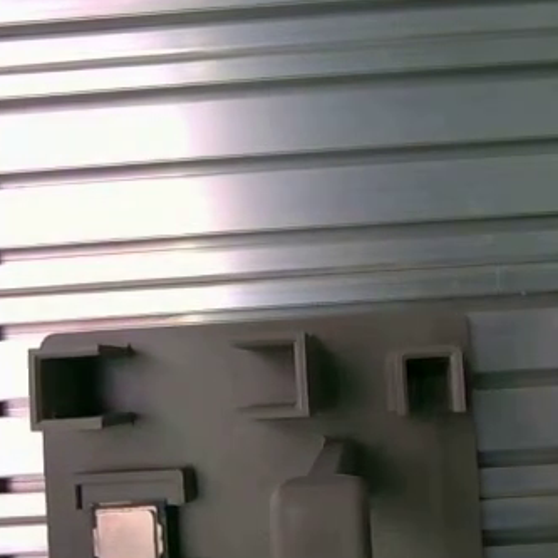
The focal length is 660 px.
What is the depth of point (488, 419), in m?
0.340
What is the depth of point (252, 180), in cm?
34.7
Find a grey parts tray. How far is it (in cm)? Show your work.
Position in the image: (188, 434)
Edges: (49, 532), (478, 492)
Apparent size = √((478 - 49)² + (532 - 492)²) = 431 px
Real size ≈ 21.9 cm
Distance from the camera = focal length · real size / apparent size = 660 · 21.9 / 431 = 33.5 cm
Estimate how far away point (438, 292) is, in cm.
34.3
